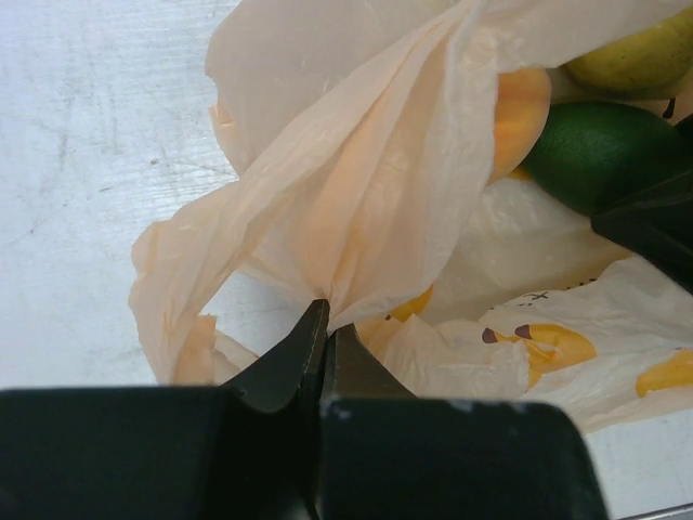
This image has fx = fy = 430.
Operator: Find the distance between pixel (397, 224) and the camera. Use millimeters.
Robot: 153 mm.
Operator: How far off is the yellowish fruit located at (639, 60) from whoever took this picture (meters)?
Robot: 0.209 m.
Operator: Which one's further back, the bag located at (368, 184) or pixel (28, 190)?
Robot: Pixel (28, 190).
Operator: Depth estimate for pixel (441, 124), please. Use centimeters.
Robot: 15.3 cm.
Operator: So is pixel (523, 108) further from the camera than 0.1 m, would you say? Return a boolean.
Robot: True
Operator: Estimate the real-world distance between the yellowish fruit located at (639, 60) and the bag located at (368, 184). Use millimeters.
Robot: 165 mm.
